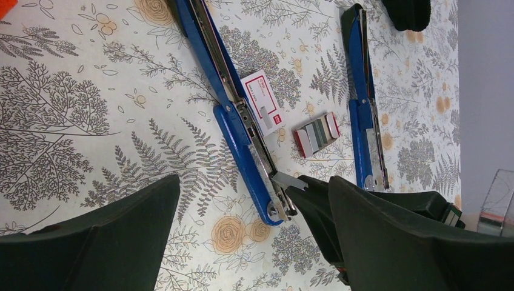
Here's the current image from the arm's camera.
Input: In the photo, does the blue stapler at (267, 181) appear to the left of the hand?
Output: no
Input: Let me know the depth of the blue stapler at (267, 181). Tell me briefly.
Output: Roughly 10.8 in.
